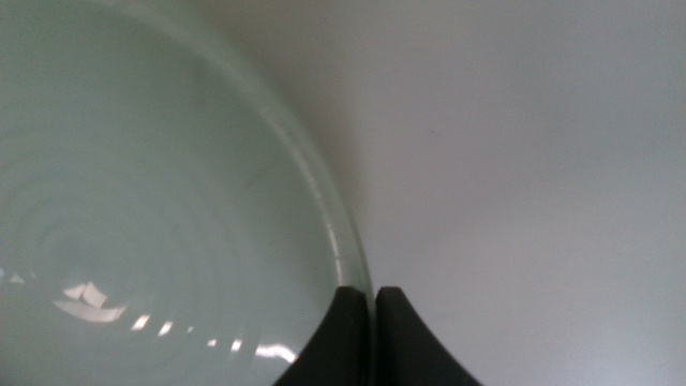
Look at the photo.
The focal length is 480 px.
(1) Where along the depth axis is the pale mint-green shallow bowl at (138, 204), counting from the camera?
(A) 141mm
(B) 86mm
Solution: A
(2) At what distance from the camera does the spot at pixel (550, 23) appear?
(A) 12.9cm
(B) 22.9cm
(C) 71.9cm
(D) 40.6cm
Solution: A
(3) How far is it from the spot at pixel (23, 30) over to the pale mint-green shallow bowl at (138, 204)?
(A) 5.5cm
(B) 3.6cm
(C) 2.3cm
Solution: A
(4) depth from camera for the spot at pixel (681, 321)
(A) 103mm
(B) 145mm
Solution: B
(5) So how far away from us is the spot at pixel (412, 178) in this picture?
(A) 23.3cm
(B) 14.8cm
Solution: B
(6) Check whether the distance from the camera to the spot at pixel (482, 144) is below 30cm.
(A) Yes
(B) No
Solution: A
